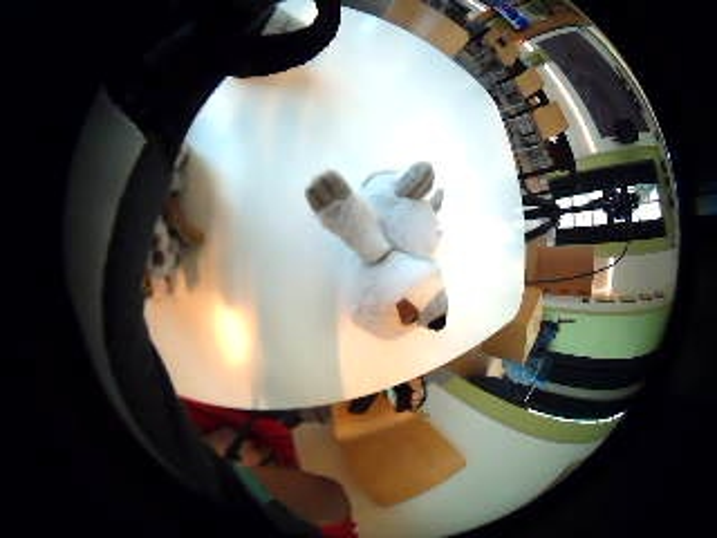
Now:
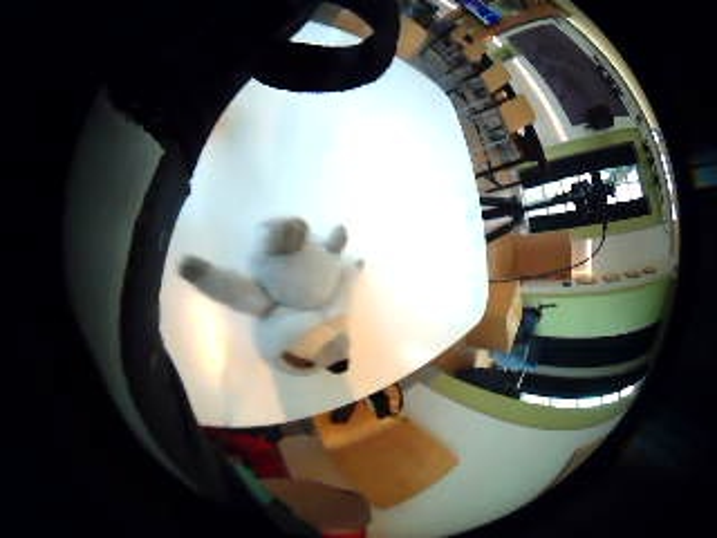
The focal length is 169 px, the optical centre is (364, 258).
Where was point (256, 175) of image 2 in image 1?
[352, 137]
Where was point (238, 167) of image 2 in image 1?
[335, 125]
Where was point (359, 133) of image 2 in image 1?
[431, 121]
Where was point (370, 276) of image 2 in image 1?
[440, 250]
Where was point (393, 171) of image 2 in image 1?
[458, 159]
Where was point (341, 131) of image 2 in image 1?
[418, 116]
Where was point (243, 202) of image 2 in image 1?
[340, 157]
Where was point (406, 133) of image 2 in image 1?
[465, 128]
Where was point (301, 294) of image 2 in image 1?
[413, 242]
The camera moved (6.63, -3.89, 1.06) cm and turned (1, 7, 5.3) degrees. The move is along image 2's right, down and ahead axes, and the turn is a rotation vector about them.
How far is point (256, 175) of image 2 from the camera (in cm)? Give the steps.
Match in image 1: (352, 137)
Lens distortion: too large to triangulate
Depth by eye ≈ 14.1 cm
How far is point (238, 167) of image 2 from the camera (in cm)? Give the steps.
Match in image 1: (335, 125)
Lens distortion: too large to triangulate
Depth by eye ≈ 13.0 cm
